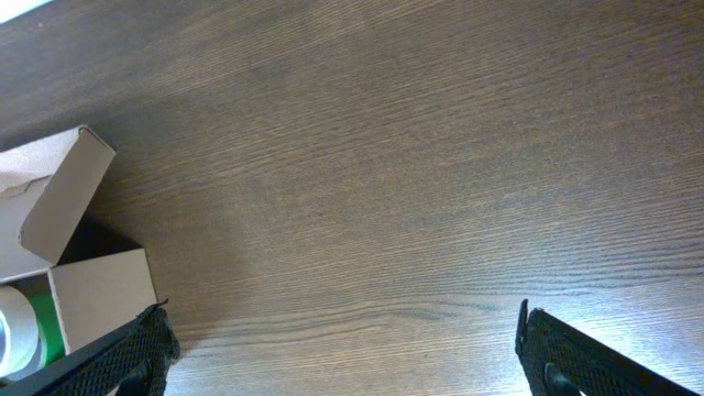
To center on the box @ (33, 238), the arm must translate left.
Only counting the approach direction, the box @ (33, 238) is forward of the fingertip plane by 6 inches.
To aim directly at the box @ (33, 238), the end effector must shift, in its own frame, down.
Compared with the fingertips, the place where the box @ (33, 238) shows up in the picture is higher.
